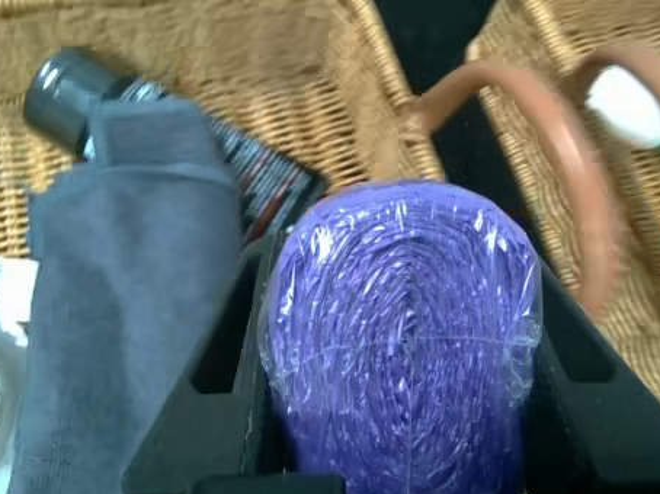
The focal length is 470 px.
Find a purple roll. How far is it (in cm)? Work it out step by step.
Position in the image: (400, 342)
Opposite edges: (260, 347), (537, 347)
Apparent size = 537 - 260 = 277 px
Actual size ≈ 4.8 cm
Distance from the camera = focal length * actual size / apparent size = 470 * 4.8 / 277 = 8.1 cm
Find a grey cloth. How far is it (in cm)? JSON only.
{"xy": [119, 291], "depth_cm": 17.9}
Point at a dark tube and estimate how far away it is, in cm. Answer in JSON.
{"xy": [83, 95], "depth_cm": 19.7}
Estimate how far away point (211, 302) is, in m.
0.174
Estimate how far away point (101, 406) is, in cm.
16.1
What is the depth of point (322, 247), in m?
0.078
